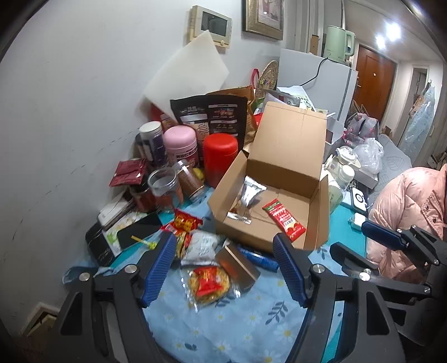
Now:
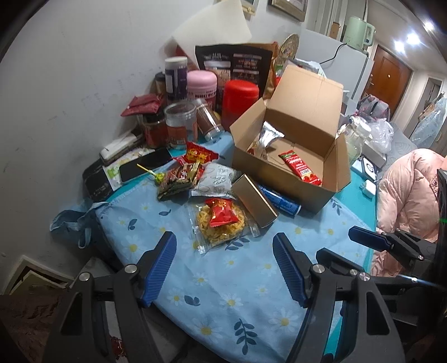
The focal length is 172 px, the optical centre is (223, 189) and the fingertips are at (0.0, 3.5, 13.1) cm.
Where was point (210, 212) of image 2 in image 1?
[198, 280]
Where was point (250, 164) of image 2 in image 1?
[231, 232]
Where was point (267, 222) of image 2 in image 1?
[248, 284]
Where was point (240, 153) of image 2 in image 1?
[220, 224]
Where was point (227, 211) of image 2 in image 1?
[211, 282]
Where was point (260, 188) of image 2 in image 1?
[242, 252]
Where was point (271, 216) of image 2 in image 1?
[251, 280]
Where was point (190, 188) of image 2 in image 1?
[179, 259]
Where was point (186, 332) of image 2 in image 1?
out of view
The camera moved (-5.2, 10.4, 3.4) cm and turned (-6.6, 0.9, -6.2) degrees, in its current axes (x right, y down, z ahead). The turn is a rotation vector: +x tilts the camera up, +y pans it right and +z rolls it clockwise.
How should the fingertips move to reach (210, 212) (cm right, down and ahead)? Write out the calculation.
Same point in image 1: (198, 280)
Lens distortion: too large to triangulate
Depth by eye ≈ 31.6 cm
Right of the camera = (x - centre x) * depth / focal length = (210 - 223) * 31.6 / 172 = -2.4 cm
Down from the camera = (y - centre y) * depth / focal length = (212 - 189) * 31.6 / 172 = 4.2 cm
From the fingertips = (right, down, depth) - fingertips = (-2.4, 4.2, 31.6) - (0.0, 3.5, 13.1) = (-2.4, 0.7, 18.5) cm
Between the fingers? no
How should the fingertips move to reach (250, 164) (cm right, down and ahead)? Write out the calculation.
Same point in image 1: (231, 232)
Lens distortion: small
Without the rotation = (231, 232) rotated by (6.6, -0.9, 6.2) degrees = (225, 212)
Shift in y = 212 - 164 = 48 px
Pixels from centre = 212 - 189 = 23 px
Depth = (focal length * move down - pixels from centre * move ahead) / shift = (172 * 10.4 - 23 * 3.4) / 48 = (1788.8 - 78.2) / 48 = 1710.6 / 48 = 35.6 cm
Right of the camera ≈ 5.8 cm
Down from the camera ≈ -5.1 cm
From the fingertips = (right, down, depth) - fingertips = (5.8, -5.1, 35.6) - (0.0, 3.5, 13.1) = (5.8, -8.6, 22.5) cm
Between the fingers? no
